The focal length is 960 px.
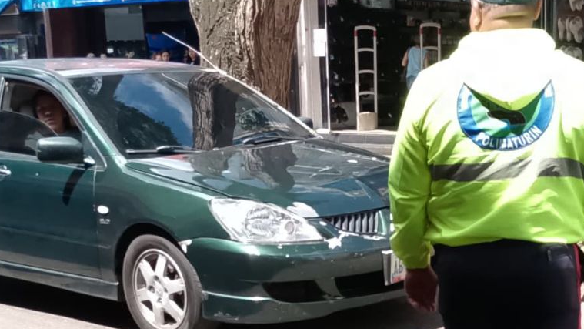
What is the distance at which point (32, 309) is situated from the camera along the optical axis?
22.5 ft

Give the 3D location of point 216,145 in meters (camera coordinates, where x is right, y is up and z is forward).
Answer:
(-0.48, 0.12, 6.19)

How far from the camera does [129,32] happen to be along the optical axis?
22653 millimetres

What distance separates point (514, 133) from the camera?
2.65 metres

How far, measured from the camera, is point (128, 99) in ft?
20.7

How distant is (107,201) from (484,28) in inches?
135

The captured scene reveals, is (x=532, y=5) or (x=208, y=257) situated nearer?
(x=532, y=5)

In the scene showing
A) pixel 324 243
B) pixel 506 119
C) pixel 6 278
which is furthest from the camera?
pixel 6 278

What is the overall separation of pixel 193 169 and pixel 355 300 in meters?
1.23

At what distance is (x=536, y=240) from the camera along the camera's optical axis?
8.58ft

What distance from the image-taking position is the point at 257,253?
17.0 ft

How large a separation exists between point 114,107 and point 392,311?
223 cm

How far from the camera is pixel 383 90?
19.7 meters

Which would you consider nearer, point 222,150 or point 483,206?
point 483,206

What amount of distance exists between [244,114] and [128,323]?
1.59m

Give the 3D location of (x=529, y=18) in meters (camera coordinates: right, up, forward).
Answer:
(0.70, 0.43, 2.81)

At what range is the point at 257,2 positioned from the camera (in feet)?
28.0

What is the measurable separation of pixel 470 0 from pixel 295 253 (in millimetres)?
2486

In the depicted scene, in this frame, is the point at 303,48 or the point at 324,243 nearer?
the point at 324,243

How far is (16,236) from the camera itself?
6.36 meters

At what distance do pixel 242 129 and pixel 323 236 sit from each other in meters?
1.46

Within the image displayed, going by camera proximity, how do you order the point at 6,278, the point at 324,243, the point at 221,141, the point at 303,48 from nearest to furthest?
1. the point at 324,243
2. the point at 221,141
3. the point at 6,278
4. the point at 303,48

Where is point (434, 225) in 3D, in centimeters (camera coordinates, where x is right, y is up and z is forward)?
(42, -18, 282)
